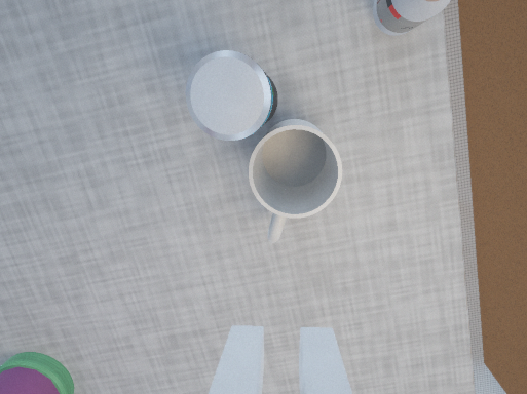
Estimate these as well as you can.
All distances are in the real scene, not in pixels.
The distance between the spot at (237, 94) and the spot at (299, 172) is 15.3 cm.
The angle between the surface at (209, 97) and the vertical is 90°.
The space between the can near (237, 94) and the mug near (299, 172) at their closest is 0.7 cm.
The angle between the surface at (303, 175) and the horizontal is 0°.
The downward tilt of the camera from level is 76°.
